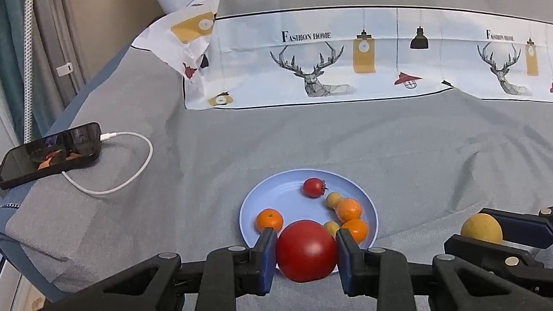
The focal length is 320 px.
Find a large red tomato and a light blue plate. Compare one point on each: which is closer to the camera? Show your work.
Large red tomato: at (306, 251), depth: about 13.1 cm
Light blue plate: at (274, 191), depth: about 49.1 cm
Depths: 13.1 < 49.1
Closer: large red tomato
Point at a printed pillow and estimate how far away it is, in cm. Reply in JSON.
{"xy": [402, 52], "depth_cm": 81.3}
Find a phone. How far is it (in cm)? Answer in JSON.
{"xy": [50, 155], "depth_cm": 29.4}
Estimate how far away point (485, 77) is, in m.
0.83
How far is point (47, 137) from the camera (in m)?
0.32
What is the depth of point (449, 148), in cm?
60.1
